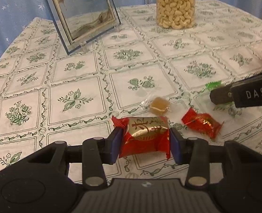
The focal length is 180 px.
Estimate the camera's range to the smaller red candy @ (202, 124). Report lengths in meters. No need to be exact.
0.18 meters
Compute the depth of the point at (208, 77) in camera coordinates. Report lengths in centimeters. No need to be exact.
25 centimeters
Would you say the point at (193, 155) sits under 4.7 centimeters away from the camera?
nope
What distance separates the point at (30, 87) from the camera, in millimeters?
274 millimeters
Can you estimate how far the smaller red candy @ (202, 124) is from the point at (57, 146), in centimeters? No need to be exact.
15 centimeters
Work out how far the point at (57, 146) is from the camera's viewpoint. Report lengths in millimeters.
92 millimeters
